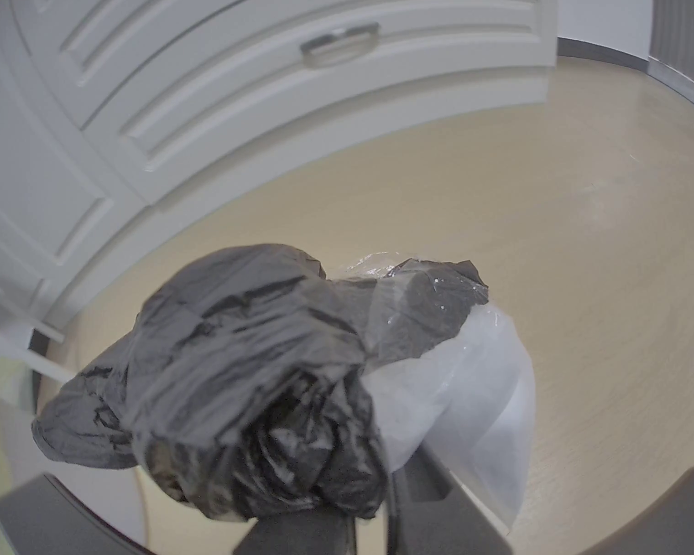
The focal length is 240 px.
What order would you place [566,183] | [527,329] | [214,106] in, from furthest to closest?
[214,106], [566,183], [527,329]

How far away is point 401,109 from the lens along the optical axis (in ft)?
1.09

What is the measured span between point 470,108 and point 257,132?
1.203 ft

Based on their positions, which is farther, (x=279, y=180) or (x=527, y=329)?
(x=279, y=180)

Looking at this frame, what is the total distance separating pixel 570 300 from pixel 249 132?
0.44m

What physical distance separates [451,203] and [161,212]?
0.49 m

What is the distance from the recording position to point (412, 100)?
322 millimetres

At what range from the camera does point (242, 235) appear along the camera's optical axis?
13.10 inches

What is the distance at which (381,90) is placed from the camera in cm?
30.2

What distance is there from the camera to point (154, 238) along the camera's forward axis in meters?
0.42

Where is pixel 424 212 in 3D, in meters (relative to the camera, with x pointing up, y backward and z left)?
(0.071, -0.246, -0.083)

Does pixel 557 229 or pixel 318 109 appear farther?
pixel 318 109

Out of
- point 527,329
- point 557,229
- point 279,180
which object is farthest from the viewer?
point 279,180

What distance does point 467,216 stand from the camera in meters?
0.23

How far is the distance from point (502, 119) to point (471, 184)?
0.713 ft

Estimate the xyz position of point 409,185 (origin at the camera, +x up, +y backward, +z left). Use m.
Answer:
(0.114, -0.277, -0.076)

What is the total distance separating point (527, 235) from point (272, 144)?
374 mm

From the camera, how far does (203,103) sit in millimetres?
261

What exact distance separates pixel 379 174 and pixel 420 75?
0.582ft

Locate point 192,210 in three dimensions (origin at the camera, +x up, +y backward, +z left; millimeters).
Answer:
(128, -398, 292)

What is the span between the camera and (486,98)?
0.32 m

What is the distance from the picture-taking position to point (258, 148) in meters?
0.34

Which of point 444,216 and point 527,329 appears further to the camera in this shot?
point 444,216
